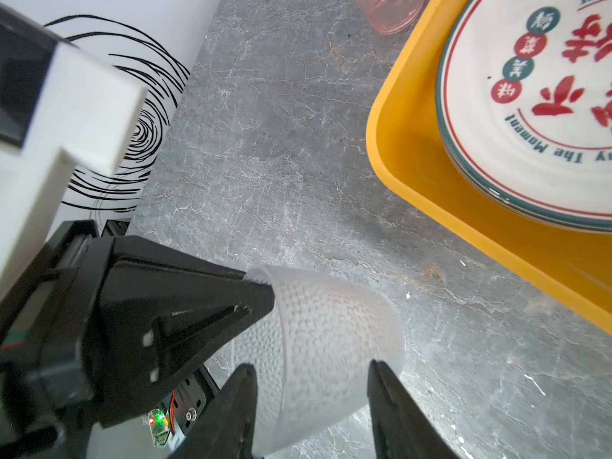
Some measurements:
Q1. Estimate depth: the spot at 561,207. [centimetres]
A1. 15.4 centimetres

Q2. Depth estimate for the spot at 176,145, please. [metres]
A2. 0.446 metres

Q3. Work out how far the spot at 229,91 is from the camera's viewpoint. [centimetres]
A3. 39.0 centimetres

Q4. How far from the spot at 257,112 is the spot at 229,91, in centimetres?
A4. 7.4 centimetres

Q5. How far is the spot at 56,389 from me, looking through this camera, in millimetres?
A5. 77 millimetres

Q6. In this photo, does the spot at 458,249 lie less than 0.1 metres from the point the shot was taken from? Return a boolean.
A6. false

